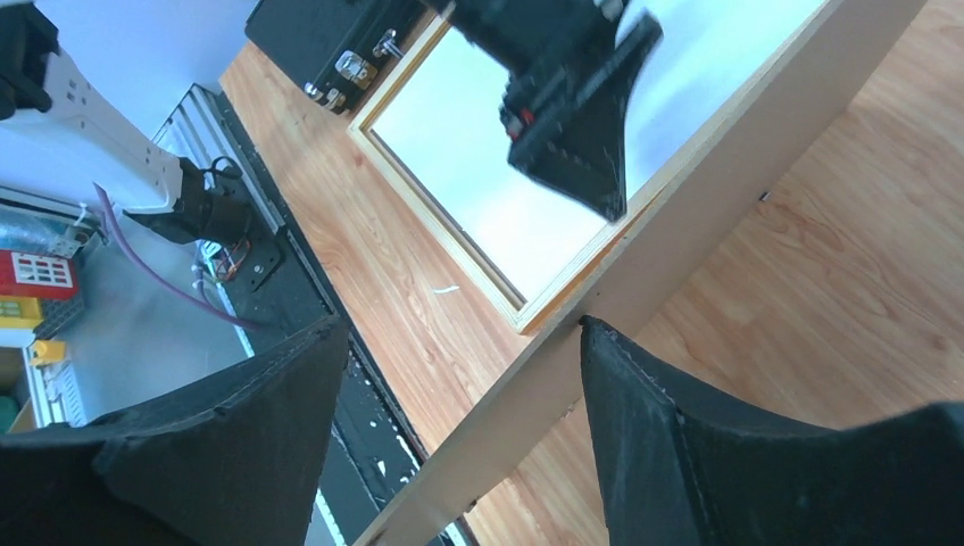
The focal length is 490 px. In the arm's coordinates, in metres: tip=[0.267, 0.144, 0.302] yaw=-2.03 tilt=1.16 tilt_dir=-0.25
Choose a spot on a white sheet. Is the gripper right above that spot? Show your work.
White sheet: at (530, 228)
Going straight down, the gripper lands at: (621, 364)
Offset right in the picture ≈ -0.075 m
Offset up in the picture ≈ 0.128 m
Picture right, in the arm's axes = (cos(yaw), sin(yaw)) = (cos(-2.03), sin(-2.03)) = (-0.443, -0.896)
Picture up, in the arm's axes = (-sin(yaw), cos(yaw)) = (0.896, -0.443)
Move = offset right × picture right + offset up × picture up = -0.075 × (-0.443, -0.896) + 0.128 × (0.896, -0.443) = (0.148, 0.010) m
Goal = tip + move = (0.267, 0.144) + (0.148, 0.010) = (0.415, 0.154) m
Length of the move = √(0.148² + 0.010²) = 0.148 m
Lined up (within 0.02 m)? 0.148 ≥ 0.02, so no
